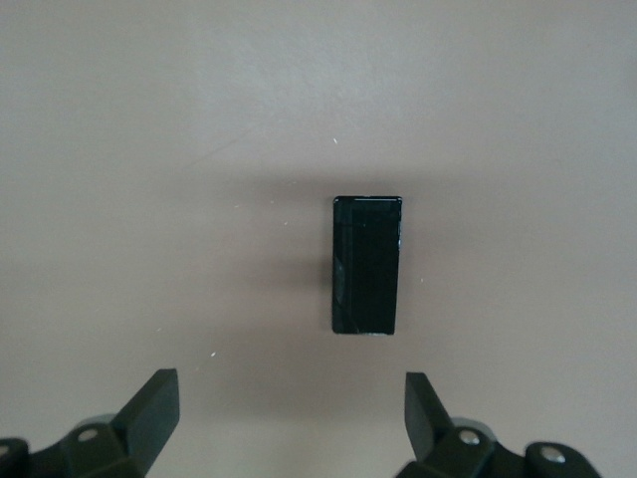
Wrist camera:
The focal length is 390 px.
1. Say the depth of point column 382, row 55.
14.5 in
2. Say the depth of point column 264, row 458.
19.7 in
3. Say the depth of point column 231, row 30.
14.3 in
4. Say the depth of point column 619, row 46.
14.4 in
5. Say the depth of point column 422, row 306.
17.4 in
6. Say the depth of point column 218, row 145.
15.5 in
